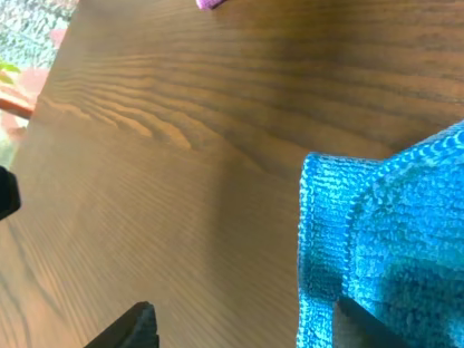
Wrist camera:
1. How far must I translate sideways so my jaws align with the blue cloth near 447,235 in mm? Format: JSON Use signs: + is right.
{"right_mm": 59}
2. How much approach distance remains between the fingertips and the blue cloth near 447,235 in mm? Format: JSON
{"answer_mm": 15}
3. In the wrist camera's image, what's the vertical gap between the blue cloth near 447,235 and the gripper's pointing direction in mm? Format: JSON Count down as positive.
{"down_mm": -19}
